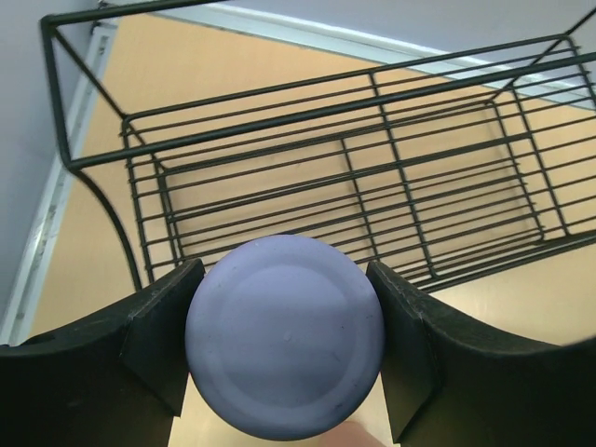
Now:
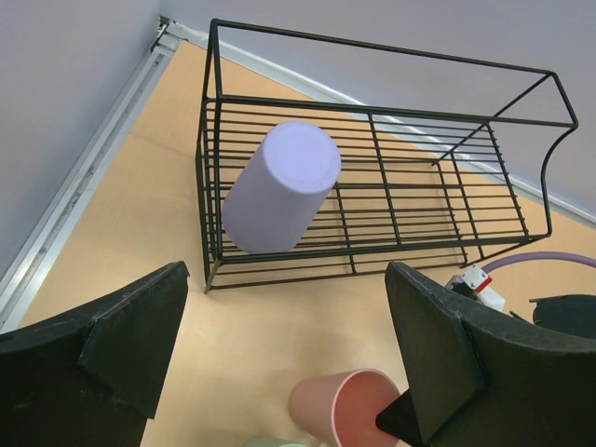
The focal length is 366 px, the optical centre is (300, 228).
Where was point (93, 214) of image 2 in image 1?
[57, 269]
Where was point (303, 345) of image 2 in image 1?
hidden
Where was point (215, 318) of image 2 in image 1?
hidden
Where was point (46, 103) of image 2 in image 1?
out of view
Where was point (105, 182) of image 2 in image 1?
[63, 225]
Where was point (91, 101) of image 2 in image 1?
[22, 128]
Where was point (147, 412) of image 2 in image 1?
on the gripper
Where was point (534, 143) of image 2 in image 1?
out of view
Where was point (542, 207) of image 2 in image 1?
out of view
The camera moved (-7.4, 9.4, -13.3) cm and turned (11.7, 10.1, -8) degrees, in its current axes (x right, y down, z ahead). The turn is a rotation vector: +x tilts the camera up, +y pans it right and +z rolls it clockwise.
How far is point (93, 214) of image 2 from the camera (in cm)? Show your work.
Same point in image 1: (57, 269)
Lens distortion: small
With the camera's turn undone = (57, 269) rotated by (-11.7, -10.1, 8) degrees = (-72, 313)
Shift in x = -72 - 93 = -165 px
Pixels from centre = -72 - 300 = -372 px
Depth = (focal length × move right - pixels from centre × move ahead) / shift = (366 × (-7.4) - (-372) × (-13.3)) / (-165) = (-2708.4 - 4947.6) / (-165) = -7656 / (-165) = 46.4 cm
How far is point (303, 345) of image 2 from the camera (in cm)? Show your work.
Same point in image 1: hidden, so can't triangulate
Depth ≈ 48.4 cm
